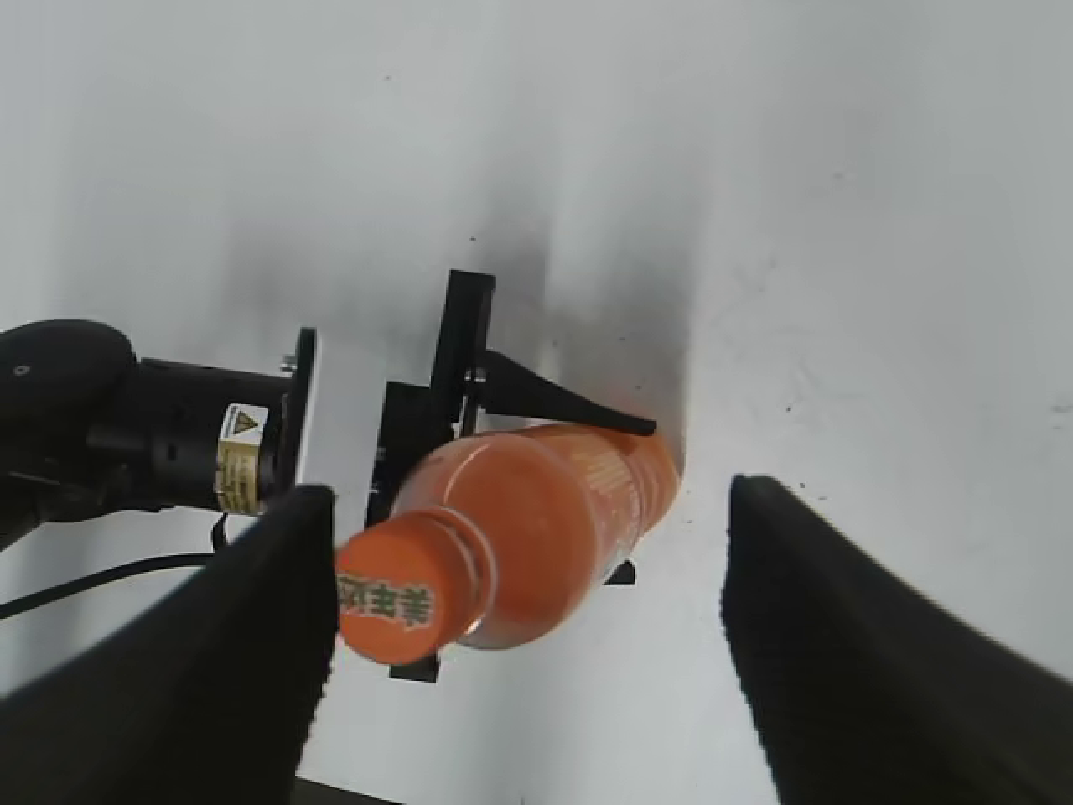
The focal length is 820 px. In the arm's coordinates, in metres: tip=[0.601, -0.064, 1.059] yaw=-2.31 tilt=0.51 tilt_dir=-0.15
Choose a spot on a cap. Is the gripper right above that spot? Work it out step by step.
Cap: at (399, 594)
Going straight down, the gripper lands at: (696, 422)
Offset right in the image ≈ -0.038 m
Offset up in the image ≈ -0.020 m
Image right, in the arm's axes = (cos(yaw), sin(yaw)) = (cos(-2.31), sin(-2.31)) = (-0.674, -0.739)
Image up, in the arm's axes = (-sin(yaw), cos(yaw)) = (0.739, -0.674)
Move = offset right × image right + offset up × image up = -0.038 × (-0.674, -0.739) + (-0.020) × (0.739, -0.674) = (0.011, 0.042) m
Target = tip + move = (0.601, -0.064) + (0.011, 0.042) = (0.612, -0.022) m
Distance to move = √(0.011² + 0.042²) = 0.043 m
Lined up (within 0.02 m)? 0.043 ≥ 0.02, so no
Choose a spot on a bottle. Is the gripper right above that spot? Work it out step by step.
Bottle: at (554, 505)
Going straight down, the gripper lands at: (696, 422)
Offset right in the image ≈ -0.020 m
Offset up in the image ≈ -0.010 m
Image right, in the arm's axes = (cos(yaw), sin(yaw)) = (cos(-2.31), sin(-2.31)) = (-0.674, -0.739)
Image up, in the arm's axes = (-sin(yaw), cos(yaw)) = (0.739, -0.674)
Move = offset right × image right + offset up × image up = -0.020 × (-0.674, -0.739) + (-0.010) × (0.739, -0.674) = (0.006, 0.022) m
Target = tip + move = (0.601, -0.064) + (0.006, 0.022) = (0.607, -0.042) m
Distance to move = √(0.006² + 0.022²) = 0.023 m
Lined up (within 0.02 m)? 0.023 ≥ 0.02, so no
